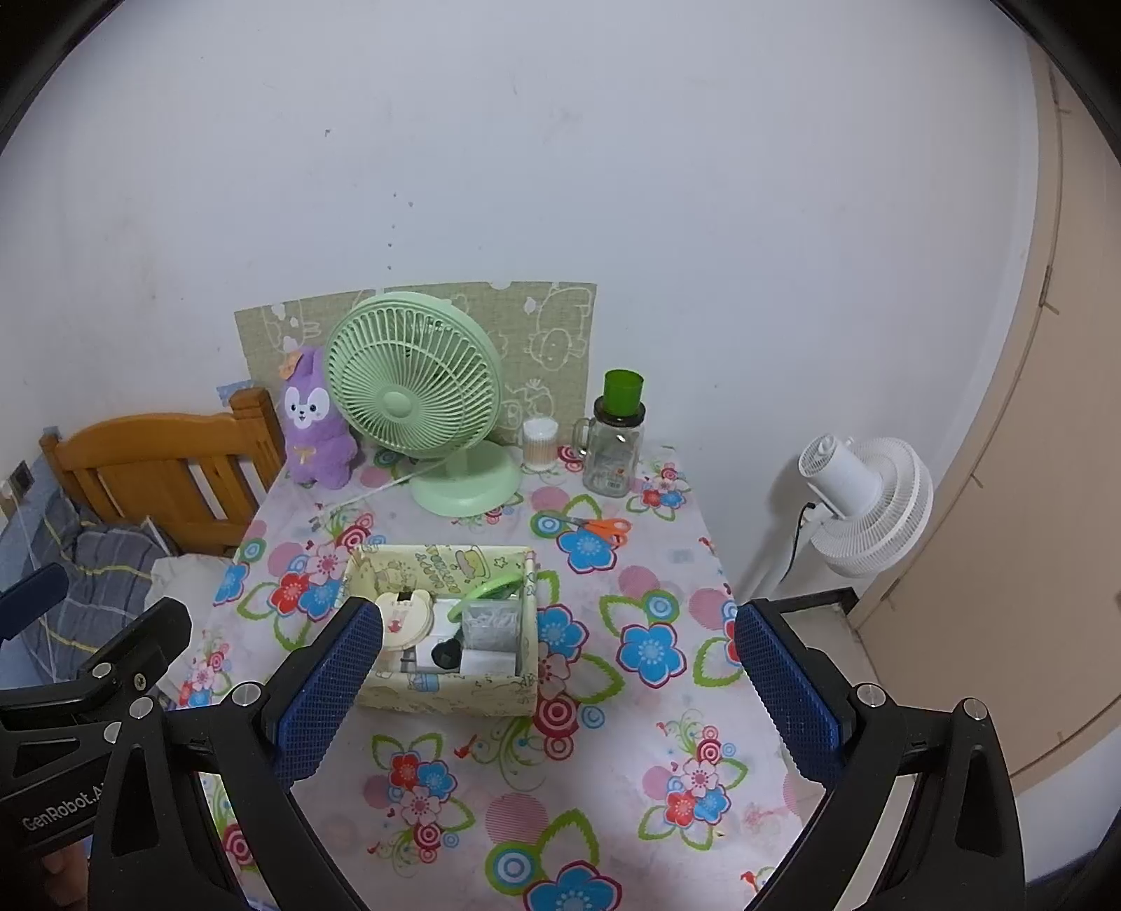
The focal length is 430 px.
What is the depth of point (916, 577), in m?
0.957
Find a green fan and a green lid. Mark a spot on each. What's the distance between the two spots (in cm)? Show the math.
Green fan: pixel (414, 374), depth ≈ 41.1 cm
Green lid: pixel (621, 384), depth ≈ 54.5 cm
Difference across the image ≈ 22.7 cm
Depth difference = 54.5 - 41.1 = 13.4 cm
Straight-line distance = √(difference across the image² + depth difference²) = √(22.7² + 13.4²) = 26.4 cm
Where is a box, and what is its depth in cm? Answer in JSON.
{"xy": [445, 570], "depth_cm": 45.3}
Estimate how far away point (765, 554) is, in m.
1.036
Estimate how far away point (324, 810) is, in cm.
28.3
